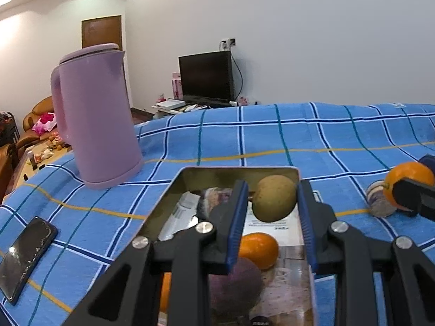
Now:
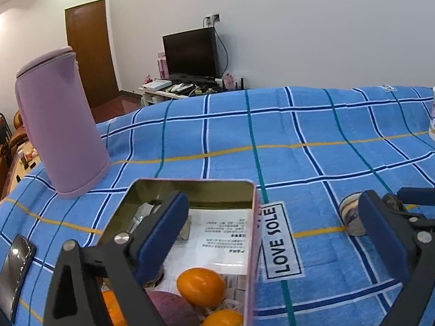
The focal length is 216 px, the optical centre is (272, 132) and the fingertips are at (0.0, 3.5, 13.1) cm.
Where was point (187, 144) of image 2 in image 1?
[221, 146]
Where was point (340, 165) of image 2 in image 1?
[362, 165]
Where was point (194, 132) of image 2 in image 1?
[229, 136]
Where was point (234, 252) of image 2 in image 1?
[279, 229]
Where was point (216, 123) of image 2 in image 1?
[250, 130]
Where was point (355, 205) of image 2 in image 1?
[378, 189]
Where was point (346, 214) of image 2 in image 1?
[370, 198]
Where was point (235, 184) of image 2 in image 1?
[284, 172]
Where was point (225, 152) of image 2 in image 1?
[260, 153]
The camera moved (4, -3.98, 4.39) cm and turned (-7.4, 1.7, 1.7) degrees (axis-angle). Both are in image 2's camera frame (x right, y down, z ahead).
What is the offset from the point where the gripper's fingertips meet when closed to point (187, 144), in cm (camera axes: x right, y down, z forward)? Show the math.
Match in image 1: (221, 146)
Lens distortion: too large to triangulate
Estimated depth ≈ 33.2 cm
Right of the camera ≈ -13.9 cm
Down from the camera ≈ 1.9 cm
Offset = (right, down, depth) - fingertips = (-13.9, 1.9, 33.2) - (0.0, 3.5, 13.1) = (-13.9, -1.6, 20.1) cm
Between the fingers? no
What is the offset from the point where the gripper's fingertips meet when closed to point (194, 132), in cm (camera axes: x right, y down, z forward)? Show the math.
Match in image 1: (229, 136)
Lens distortion: too large to triangulate
Estimated depth ≈ 34.4 cm
Right of the camera ≈ -13.0 cm
Down from the camera ≈ 0.0 cm
Offset = (right, down, depth) - fingertips = (-13.0, 0.0, 34.4) - (0.0, 3.5, 13.1) = (-13.0, -3.5, 21.3) cm
Between the fingers? no
